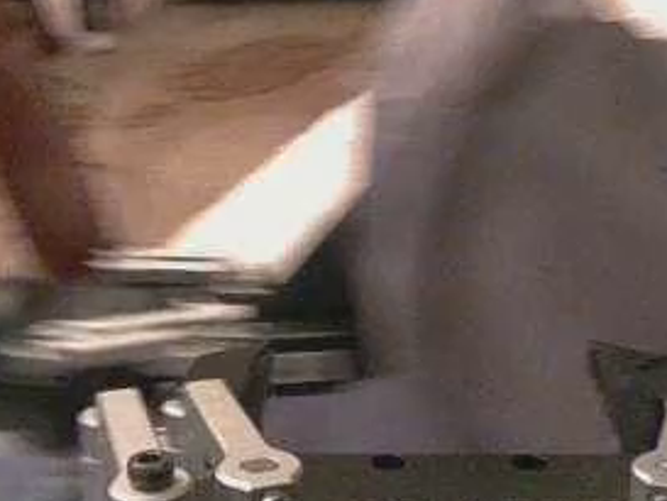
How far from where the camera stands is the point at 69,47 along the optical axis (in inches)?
154.69

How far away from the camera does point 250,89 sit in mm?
3066

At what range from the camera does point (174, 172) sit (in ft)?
8.59

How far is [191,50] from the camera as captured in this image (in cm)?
356.4

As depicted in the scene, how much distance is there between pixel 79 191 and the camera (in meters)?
0.99

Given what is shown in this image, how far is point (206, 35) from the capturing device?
3690mm

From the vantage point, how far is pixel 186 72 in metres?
3.34

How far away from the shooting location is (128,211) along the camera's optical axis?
2438 millimetres

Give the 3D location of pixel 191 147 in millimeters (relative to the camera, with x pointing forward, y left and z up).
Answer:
(2748, 403, 298)

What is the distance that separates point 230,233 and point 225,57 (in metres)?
2.61

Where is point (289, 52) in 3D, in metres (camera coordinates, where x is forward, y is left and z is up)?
(3.312, 0.153, 0.695)

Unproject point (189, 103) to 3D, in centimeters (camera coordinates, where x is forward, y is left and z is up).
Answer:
(306.1, 45.9, 47.3)

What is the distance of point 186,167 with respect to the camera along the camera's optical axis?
2635mm
